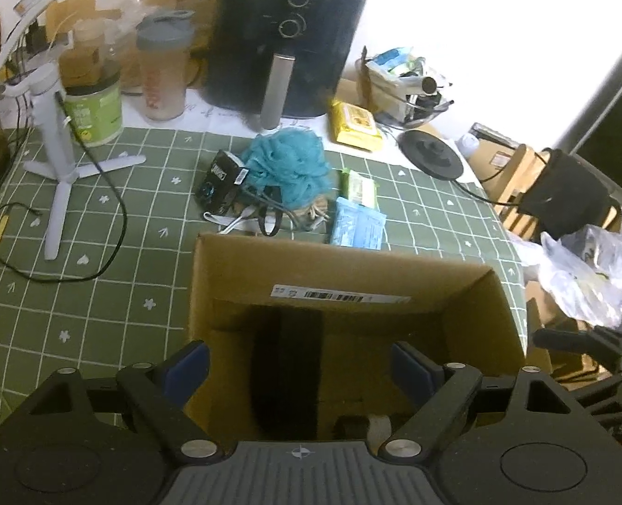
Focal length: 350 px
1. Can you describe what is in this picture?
A black gripper is held over an open cardboard box at a table with a green checked cloth, where a teal mesh puff, small packets, a white tripod and a black appliance also sit.
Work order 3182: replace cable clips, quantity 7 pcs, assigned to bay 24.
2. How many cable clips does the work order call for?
The work order calls for 7 pcs.
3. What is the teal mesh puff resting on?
The table with the green checked cloth
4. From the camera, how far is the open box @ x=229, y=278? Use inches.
About 10.6 inches.
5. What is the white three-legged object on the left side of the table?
A small tripod stand
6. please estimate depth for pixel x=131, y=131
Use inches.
About 19.9 inches.
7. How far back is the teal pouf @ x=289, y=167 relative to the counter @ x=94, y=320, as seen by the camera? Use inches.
About 3.7 inches.
